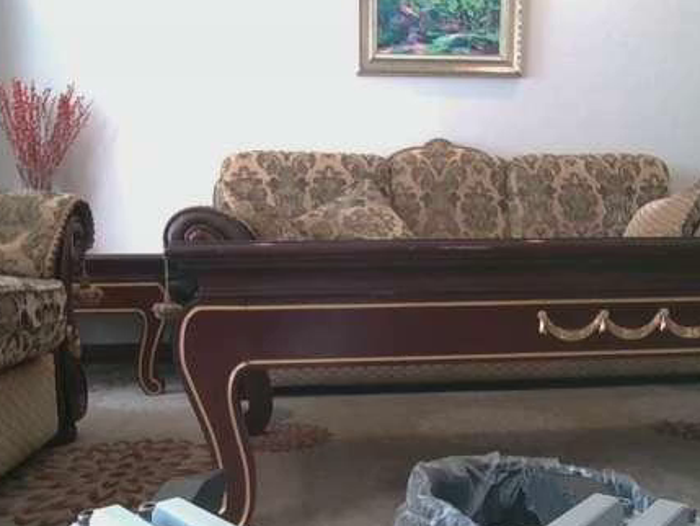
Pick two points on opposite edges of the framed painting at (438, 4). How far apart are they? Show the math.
Physical span: about 76.7 cm
Endpoints: (361, 4), (521, 4)
Span in pixels = 521 - 361 = 160 px
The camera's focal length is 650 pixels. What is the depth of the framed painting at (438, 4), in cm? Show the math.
Depth = focal length * physical span / span in pixels = 650 * 76.7 / 160 = 311.6 cm
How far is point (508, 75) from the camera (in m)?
3.106
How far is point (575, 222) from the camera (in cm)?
283.8
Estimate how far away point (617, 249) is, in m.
1.038
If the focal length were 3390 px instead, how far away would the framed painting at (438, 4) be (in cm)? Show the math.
Depth = focal length * physical span / span in pixels = 3390 * 76.7 / 160 = 1625.1 cm
